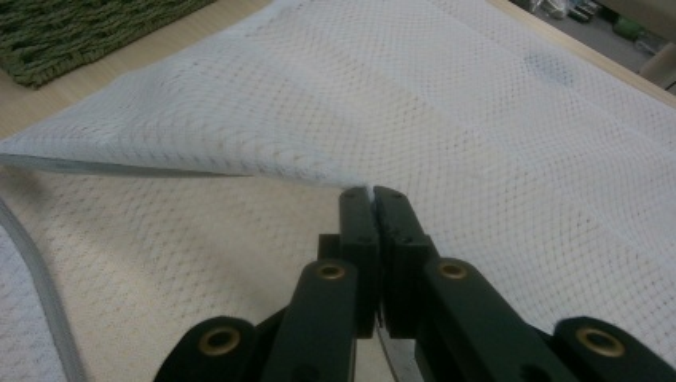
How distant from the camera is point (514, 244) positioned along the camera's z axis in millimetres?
205

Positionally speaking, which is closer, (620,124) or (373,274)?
(373,274)

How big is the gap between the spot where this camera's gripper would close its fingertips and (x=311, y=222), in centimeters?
7.9

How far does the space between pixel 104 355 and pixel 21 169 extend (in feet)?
0.351

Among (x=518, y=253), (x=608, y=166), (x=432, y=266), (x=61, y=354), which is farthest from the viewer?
(x=608, y=166)

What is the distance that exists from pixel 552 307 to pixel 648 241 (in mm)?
102

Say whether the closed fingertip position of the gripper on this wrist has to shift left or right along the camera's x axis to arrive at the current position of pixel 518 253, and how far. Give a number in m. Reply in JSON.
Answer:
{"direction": "right", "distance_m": 0.098}

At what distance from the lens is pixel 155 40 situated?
25.1 cm

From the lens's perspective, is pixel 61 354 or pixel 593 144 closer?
pixel 61 354

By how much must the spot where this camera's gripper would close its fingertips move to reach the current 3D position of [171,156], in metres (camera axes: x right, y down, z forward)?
(-0.070, -0.019, 0.014)

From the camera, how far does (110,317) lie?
0.152 m

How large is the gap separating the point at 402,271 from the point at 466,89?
0.786ft

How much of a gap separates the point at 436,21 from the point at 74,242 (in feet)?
1.061

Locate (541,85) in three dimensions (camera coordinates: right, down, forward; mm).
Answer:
(176, -91, 297)

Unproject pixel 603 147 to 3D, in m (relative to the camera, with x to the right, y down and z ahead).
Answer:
(0.208, -0.034, 0.269)

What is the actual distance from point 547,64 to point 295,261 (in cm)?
29.6

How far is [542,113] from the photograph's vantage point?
0.277 metres

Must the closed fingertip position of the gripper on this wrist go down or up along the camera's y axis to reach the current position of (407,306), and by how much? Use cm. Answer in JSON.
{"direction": "down", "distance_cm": 1.9}

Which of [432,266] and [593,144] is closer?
[432,266]

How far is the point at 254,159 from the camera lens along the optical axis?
0.406ft

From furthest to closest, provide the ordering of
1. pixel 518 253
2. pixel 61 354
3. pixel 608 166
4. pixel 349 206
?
1. pixel 608 166
2. pixel 518 253
3. pixel 61 354
4. pixel 349 206

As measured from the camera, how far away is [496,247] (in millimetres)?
202

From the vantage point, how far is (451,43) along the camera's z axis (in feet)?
1.002

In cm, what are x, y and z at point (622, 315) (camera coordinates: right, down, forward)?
(15.9, 7.0, 19.1)

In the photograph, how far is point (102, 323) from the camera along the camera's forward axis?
0.151 metres

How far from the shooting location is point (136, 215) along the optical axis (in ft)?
0.574
